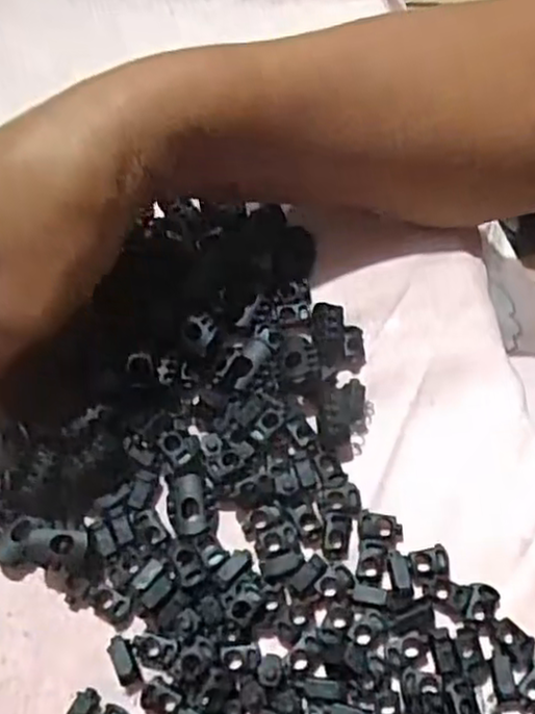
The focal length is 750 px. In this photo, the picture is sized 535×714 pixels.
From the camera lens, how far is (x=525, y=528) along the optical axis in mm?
266

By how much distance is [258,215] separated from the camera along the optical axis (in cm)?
30.8

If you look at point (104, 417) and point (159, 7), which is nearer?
point (104, 417)

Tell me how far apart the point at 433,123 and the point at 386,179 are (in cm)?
2.7

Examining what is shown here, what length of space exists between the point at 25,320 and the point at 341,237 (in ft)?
0.440

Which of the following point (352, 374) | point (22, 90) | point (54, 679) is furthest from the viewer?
point (22, 90)

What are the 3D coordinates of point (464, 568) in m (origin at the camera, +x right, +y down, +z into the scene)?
(0.069, 0.074, 0.260)

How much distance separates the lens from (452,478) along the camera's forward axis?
27.6cm

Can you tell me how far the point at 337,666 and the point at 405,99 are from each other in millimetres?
203

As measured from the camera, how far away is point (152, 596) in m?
0.257

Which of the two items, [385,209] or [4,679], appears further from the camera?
[385,209]

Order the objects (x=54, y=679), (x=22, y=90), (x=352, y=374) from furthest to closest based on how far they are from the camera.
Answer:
(x=22, y=90)
(x=352, y=374)
(x=54, y=679)

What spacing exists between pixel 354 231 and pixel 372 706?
179mm

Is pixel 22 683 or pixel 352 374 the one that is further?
pixel 352 374

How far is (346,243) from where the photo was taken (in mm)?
313

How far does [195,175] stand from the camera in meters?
0.262

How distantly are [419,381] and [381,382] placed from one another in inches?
0.59

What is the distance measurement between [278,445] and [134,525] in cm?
5.9

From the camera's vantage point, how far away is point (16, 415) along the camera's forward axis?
0.951 feet

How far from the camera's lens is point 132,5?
0.373m

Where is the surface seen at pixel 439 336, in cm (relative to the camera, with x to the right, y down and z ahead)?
(6.9, -0.8, 29.8)

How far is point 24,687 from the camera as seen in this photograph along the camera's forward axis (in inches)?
10.25

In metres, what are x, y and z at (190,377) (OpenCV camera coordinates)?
(-0.029, 0.008, 0.293)
